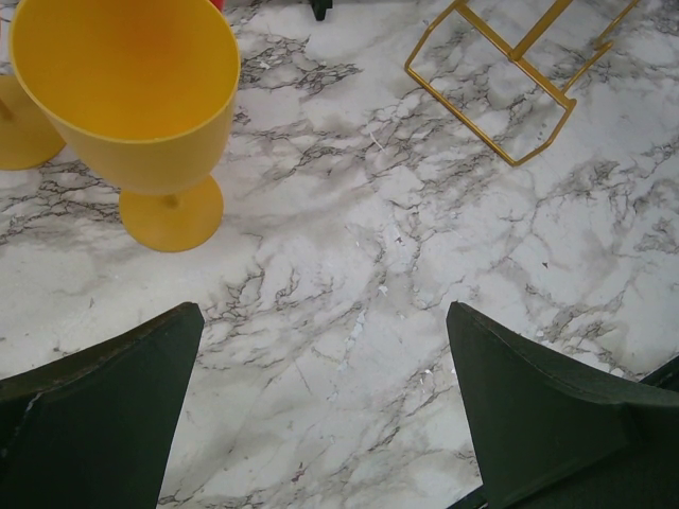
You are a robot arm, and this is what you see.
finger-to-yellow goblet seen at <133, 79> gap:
167 mm
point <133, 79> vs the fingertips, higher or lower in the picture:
higher
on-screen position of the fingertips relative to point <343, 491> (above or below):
above
